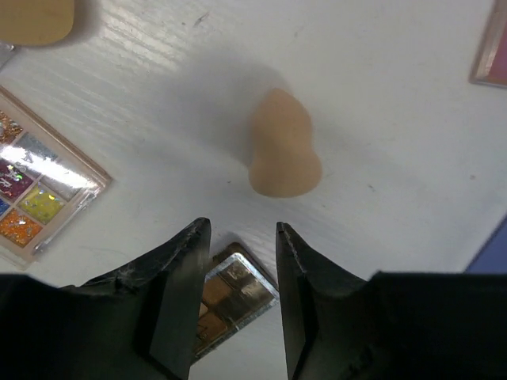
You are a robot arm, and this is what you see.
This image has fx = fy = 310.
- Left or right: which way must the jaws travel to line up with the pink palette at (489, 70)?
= right
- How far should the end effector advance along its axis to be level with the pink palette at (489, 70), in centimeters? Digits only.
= 9.4
